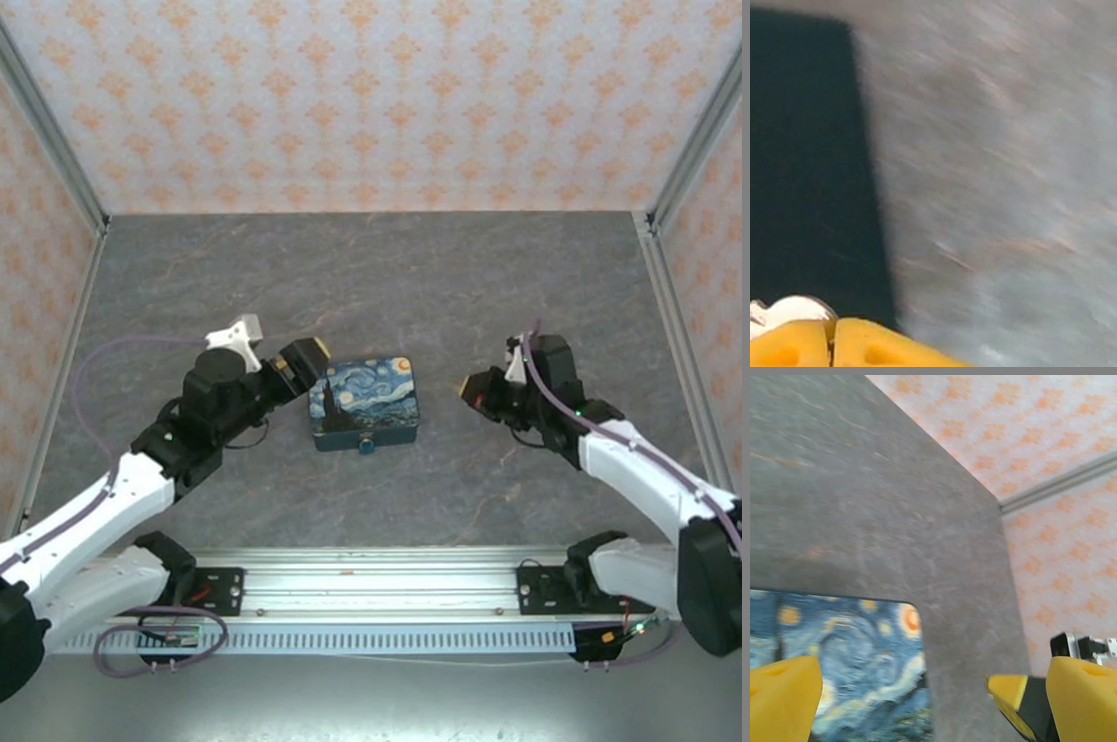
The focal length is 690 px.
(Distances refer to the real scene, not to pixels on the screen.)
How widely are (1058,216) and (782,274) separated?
72 millimetres

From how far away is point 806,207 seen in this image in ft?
0.61

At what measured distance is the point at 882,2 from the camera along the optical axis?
0.21 m

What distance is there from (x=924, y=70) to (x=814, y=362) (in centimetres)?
13.6

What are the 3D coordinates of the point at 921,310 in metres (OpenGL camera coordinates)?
(-0.004, -0.037, -0.212)

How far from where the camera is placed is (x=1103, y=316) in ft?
0.59

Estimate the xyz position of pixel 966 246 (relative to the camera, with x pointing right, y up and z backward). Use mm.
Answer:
(9, -17, -201)

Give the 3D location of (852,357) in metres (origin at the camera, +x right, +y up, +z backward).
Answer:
(-0.010, -0.020, -0.082)

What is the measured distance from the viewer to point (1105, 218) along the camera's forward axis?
177 mm

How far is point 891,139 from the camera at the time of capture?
214 mm

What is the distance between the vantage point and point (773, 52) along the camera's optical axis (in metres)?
0.19

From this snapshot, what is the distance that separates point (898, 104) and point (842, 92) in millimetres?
18

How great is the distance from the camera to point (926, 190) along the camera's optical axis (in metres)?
0.21

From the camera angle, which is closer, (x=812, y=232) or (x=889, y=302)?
(x=812, y=232)

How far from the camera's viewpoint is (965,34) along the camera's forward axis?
0.640 feet

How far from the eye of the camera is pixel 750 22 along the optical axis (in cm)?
18.1

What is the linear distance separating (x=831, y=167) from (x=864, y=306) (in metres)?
0.04

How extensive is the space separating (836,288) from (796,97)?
0.06m

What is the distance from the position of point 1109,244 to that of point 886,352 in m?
0.10
